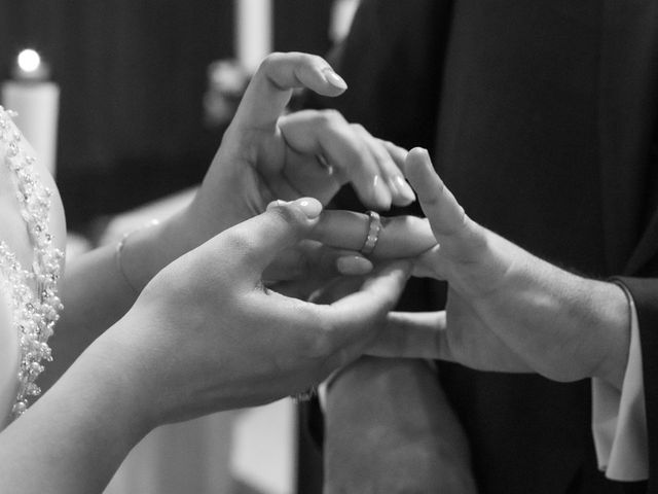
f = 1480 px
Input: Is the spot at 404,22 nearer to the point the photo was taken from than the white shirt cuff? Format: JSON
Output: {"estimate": false}
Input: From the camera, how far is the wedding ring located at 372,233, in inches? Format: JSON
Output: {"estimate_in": 29.7}
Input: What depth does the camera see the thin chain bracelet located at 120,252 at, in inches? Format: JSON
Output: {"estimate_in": 31.8}
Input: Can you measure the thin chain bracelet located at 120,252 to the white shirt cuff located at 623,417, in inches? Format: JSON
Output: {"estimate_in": 11.1}
